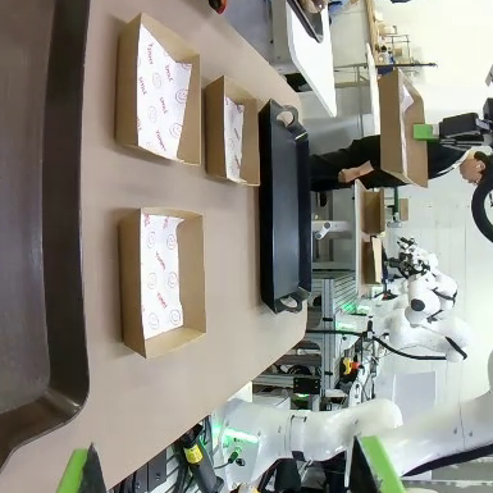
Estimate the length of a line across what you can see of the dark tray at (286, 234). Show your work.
Real span ≈ 41.6 cm
Opposite edges: (284, 106), (286, 310)
Apparent span = sqrt((286 - 284)^2 + (310 - 106)^2) = 204 px
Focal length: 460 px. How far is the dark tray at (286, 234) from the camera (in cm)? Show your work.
Depth = focal length * real span / apparent span = 460 * 41.6 / 204 = 93.8 cm
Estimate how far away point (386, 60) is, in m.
3.417
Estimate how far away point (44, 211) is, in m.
0.333
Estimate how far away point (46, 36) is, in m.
0.311
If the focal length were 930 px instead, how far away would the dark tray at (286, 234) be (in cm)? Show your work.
Depth = focal length * real span / apparent span = 930 * 41.6 / 204 = 189.6 cm
